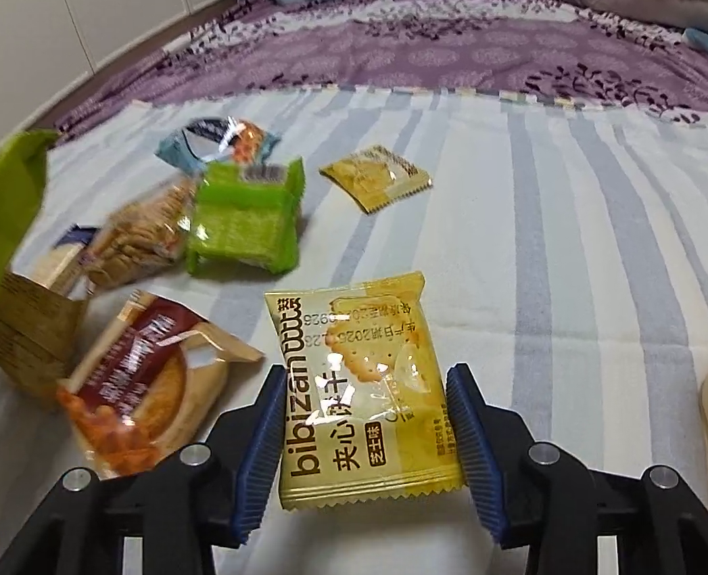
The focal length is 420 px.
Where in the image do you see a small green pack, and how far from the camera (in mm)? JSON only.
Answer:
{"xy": [246, 220], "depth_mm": 227}

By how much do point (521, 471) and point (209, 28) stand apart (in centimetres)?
141.8

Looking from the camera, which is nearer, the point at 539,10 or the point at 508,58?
the point at 508,58

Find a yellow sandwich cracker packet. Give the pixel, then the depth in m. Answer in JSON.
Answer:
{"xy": [365, 398], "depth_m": 0.113}

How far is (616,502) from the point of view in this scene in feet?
0.20

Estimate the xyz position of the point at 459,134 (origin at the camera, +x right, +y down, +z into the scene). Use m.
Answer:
(0.093, -0.135, 0.342)

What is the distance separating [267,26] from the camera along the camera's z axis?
1023 millimetres

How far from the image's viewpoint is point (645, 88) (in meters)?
0.53

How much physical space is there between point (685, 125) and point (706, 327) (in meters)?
0.49

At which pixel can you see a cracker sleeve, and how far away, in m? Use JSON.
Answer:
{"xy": [141, 228], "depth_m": 0.239}

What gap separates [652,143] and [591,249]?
0.705 ft

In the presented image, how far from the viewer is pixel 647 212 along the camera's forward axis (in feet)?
0.75

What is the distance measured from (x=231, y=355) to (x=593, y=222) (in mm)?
222

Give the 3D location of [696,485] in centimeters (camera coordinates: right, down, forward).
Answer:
(13.9, 8.4, 11.2)

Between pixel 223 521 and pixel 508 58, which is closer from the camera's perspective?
pixel 223 521

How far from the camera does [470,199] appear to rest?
10.39 inches

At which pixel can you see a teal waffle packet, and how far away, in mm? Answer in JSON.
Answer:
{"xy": [220, 140], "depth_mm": 354}

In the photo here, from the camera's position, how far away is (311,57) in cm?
76.2

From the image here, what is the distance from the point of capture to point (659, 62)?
1.962 ft

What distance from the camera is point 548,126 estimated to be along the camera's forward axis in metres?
0.34

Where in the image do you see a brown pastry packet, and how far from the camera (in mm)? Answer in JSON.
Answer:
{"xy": [147, 376], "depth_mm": 164}

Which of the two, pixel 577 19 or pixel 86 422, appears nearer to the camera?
pixel 86 422
